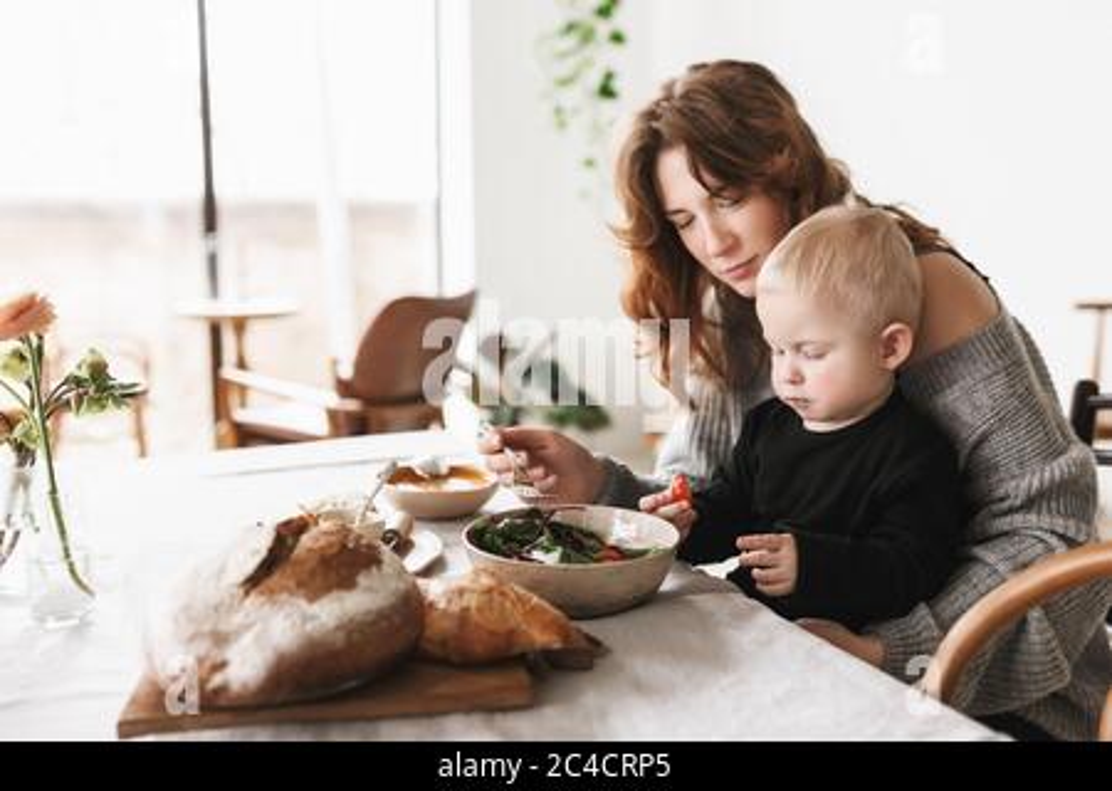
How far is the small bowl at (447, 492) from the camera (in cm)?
134.9
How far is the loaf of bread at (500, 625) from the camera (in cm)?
83.3
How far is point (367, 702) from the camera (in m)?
0.786
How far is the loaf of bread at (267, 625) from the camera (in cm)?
79.0
